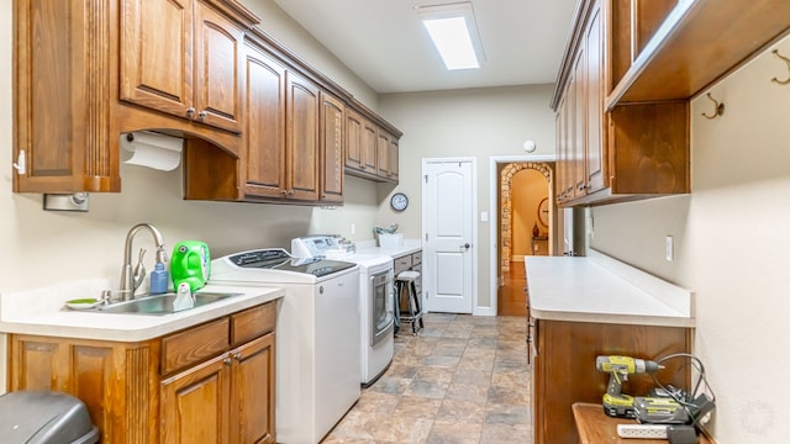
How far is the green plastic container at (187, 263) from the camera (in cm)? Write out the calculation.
Opposite edges: (192, 240), (192, 291)
Actual span ≈ 27.7 cm
Apparent span = 291 − 240 = 51 px
Focal length ≈ 460 px
Distance from the camera = focal length × actual span ÷ apparent span = 460 × 27.7 ÷ 51 = 249.8 cm
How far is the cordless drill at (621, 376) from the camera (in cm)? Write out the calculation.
Opposite edges: (595, 366), (663, 366)
Actual span ≈ 23.7 cm
Apparent span = 663 − 595 = 68 px
Distance from the camera = focal length × actual span ÷ apparent span = 460 × 23.7 ÷ 68 = 160.3 cm
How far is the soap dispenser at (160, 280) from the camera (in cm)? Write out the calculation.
Opposite edges: (159, 262), (159, 294)
Actual span ≈ 16.1 cm
Apparent span = 294 − 262 = 32 px
Distance from the camera = focal length × actual span ÷ apparent span = 460 × 16.1 ÷ 32 = 231.4 cm
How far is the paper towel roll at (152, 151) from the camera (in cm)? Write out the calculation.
Opposite edges: (121, 143), (182, 155)
Actual span ≈ 30.1 cm
Apparent span = √((182 − 121)² + (155 − 143)²) = 62 px
Distance from the camera = focal length × actual span ÷ apparent span = 460 × 30.1 ÷ 62 = 223.3 cm
